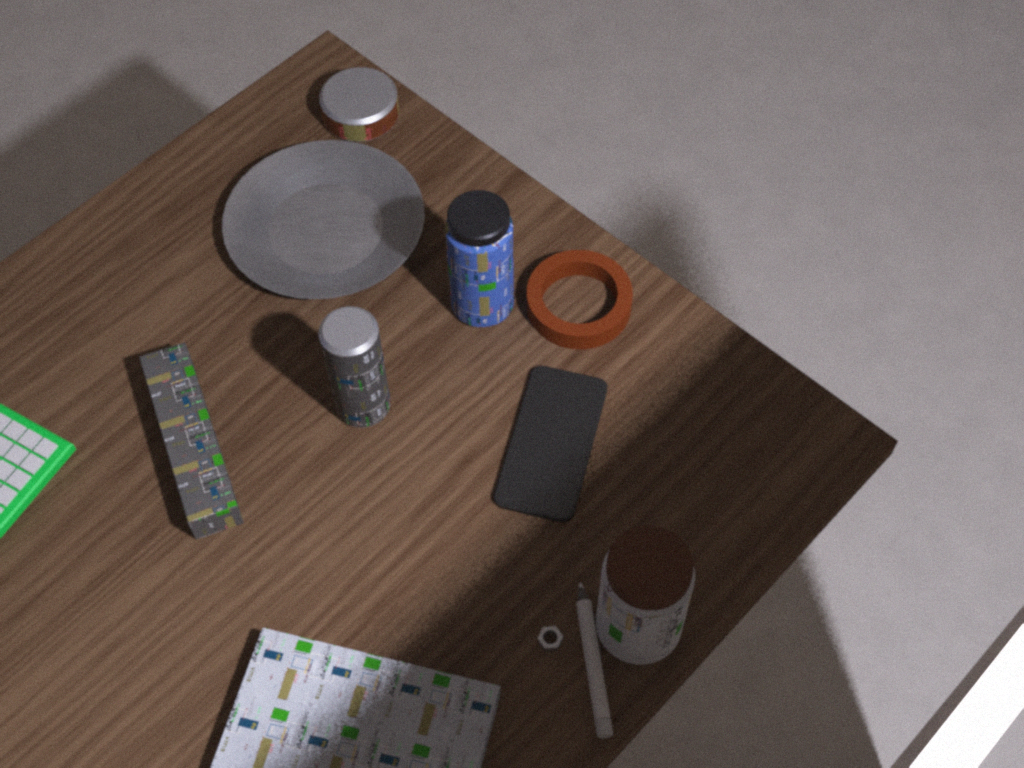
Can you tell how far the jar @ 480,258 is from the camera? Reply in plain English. The camera is separated from the jar @ 480,258 by 1.25 m.
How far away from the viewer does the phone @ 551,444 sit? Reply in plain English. From the viewpoint of this photo, the phone @ 551,444 is 1.27 m away.
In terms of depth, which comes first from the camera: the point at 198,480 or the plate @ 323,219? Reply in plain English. Weighing the point at 198,480 against the plate @ 323,219 for camera distance, the nearer is the point at 198,480.
